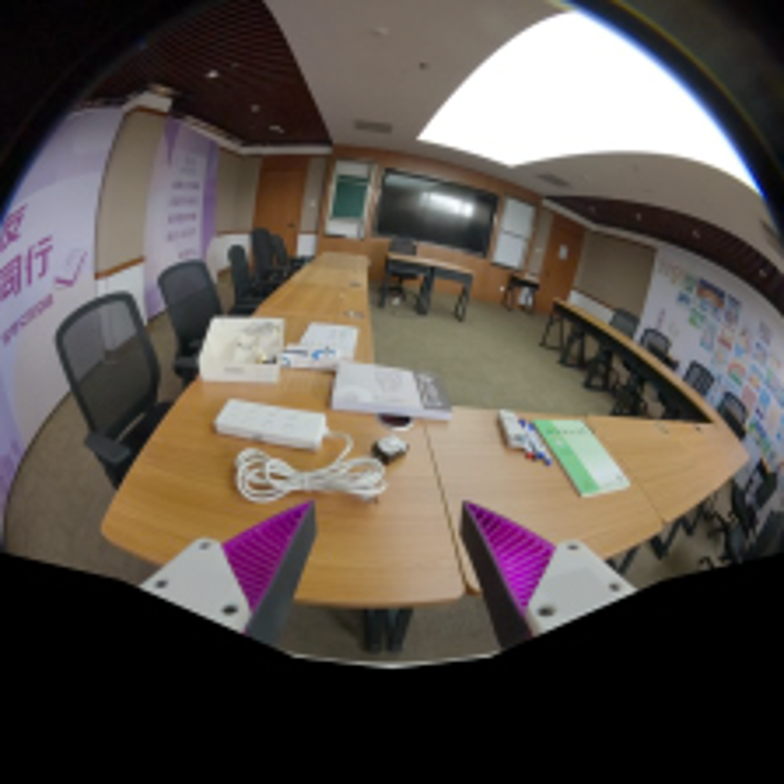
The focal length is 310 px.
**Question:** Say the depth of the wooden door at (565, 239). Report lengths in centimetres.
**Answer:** The camera sees the wooden door at (565, 239) at a depth of 537.6cm.

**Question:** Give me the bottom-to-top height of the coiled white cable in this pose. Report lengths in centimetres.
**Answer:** The coiled white cable rises 5.4cm from the table.

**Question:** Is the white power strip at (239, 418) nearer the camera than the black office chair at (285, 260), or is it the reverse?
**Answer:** Out of the white power strip at (239, 418) and the black office chair at (285, 260), closest to the camera is the white power strip.

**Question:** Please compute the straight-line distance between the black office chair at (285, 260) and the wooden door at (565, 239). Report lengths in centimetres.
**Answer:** The black office chair at (285, 260) and the wooden door at (565, 239) are 589.9cm apart.

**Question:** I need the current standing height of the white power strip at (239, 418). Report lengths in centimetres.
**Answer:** In this pose, the height of the white power strip at (239, 418) is 2.7cm.

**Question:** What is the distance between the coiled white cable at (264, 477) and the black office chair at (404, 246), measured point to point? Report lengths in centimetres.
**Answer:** The 3D distance between the coiled white cable at (264, 477) and the black office chair at (404, 246) comes to 481.1cm.

